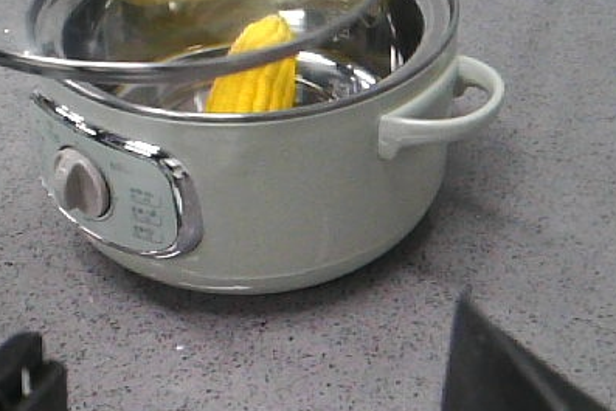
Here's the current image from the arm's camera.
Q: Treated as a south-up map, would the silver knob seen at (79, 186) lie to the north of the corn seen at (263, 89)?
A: Yes
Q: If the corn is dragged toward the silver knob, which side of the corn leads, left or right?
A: Left
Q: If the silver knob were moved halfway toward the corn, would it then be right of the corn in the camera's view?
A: No
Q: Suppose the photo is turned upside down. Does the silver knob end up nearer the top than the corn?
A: Yes
